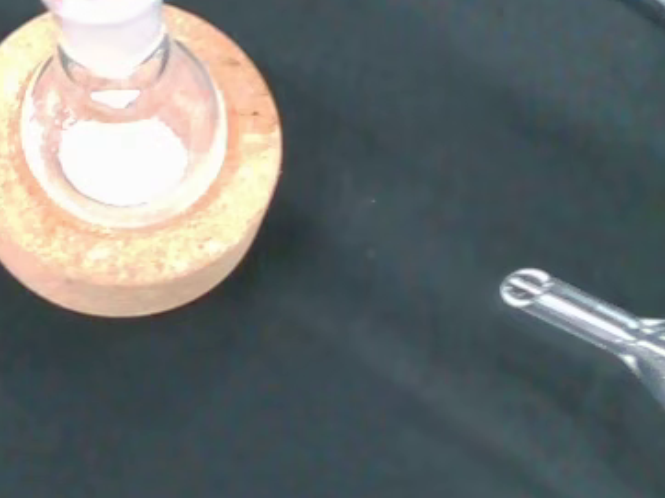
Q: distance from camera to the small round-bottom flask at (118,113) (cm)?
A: 25.2 centimeters
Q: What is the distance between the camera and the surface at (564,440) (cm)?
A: 30.3 centimeters
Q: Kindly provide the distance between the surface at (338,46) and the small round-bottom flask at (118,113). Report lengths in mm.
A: 95 millimeters
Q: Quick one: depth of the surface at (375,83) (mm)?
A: 326 millimeters
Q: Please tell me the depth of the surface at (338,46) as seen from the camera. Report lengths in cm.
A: 32.8 centimeters
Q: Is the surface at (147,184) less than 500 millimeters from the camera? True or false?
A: true
